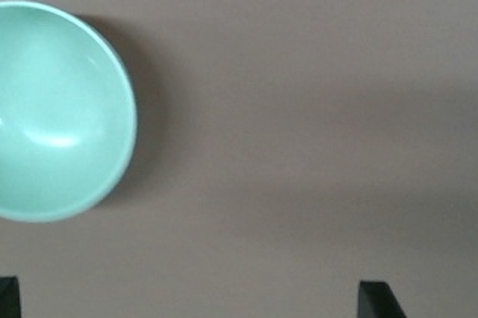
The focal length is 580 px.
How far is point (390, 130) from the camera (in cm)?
38.7
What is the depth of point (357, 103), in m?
0.39
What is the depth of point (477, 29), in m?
0.37
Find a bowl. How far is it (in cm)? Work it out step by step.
Pixel: (24, 99)
Edge pixels: (25, 2), (25, 220)
Size in the image = 220 - 2 = 218 px
Physical size ≈ 13.7 cm
Depth = focal length * physical size / size in the image = 580 * 13.7 / 218 = 36.4 cm
